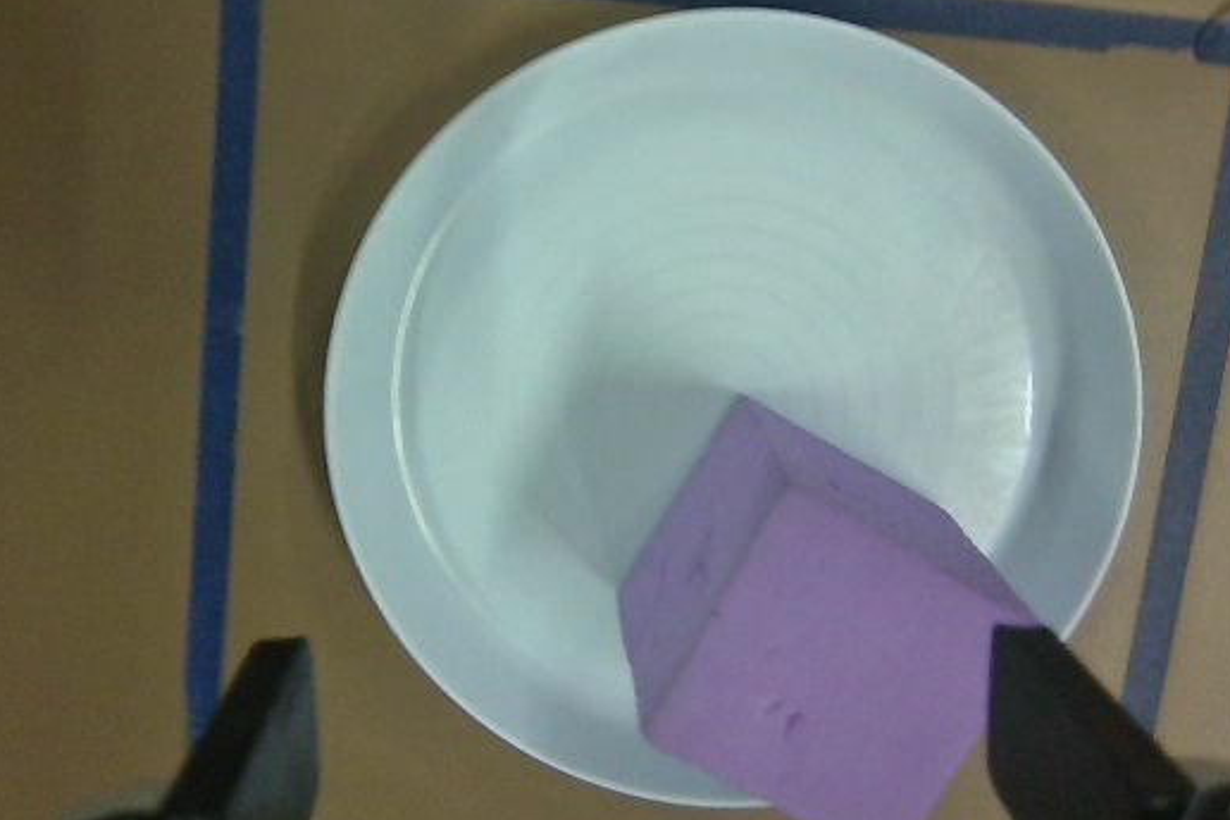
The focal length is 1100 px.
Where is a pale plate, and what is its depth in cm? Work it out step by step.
Pixel: (697, 208)
Endpoints: (368, 582), (1077, 193)
Apparent size = sqrt((1077 - 368)**2 + (582 - 193)**2) = 809 px
Actual size ~ 18.9 cm
Depth = focal length * actual size / apparent size = 1100 * 18.9 / 809 = 25.7 cm
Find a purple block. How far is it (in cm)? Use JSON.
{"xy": [809, 613], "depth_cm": 20.8}
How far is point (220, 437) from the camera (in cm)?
27.5
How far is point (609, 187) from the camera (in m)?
0.261
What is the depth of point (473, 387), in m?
0.267
